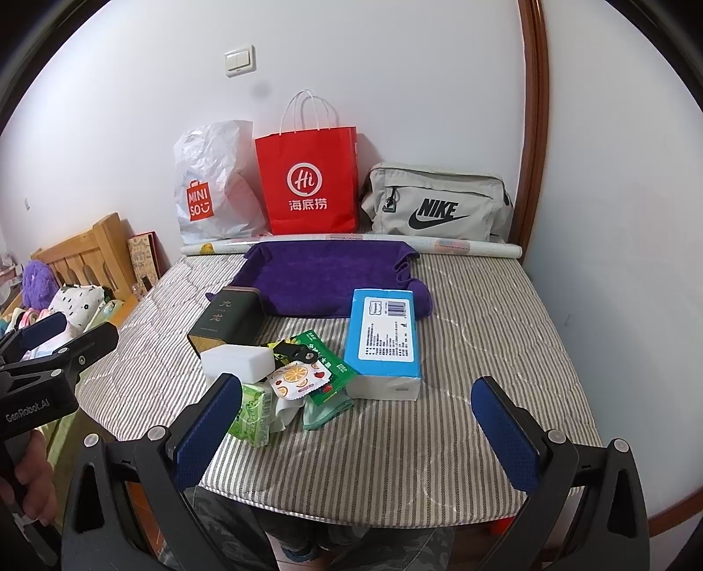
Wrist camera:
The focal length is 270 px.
Operator: Between the white Miniso bag seen at x=211, y=189 and the green tissue pack seen at x=252, y=415, which is at greater depth?
Robot: My answer is the white Miniso bag.
Operator: Between the red paper bag seen at x=310, y=179 and the green packet seen at x=334, y=367, which is at greater depth?
Robot: My answer is the red paper bag.
Operator: Between the purple towel seen at x=324, y=275 and the striped mattress seen at x=417, y=443, which is at greater depth?
Robot: My answer is the purple towel.
Operator: Between the blue tissue pack seen at x=382, y=338 and the white sponge block seen at x=237, y=359, which is at greater depth?
Robot: My answer is the blue tissue pack.
Operator: Between the surface at x=330, y=234 and the fruit-print sachet seen at x=297, y=378, which is at greater depth?
Robot: My answer is the surface at x=330, y=234.
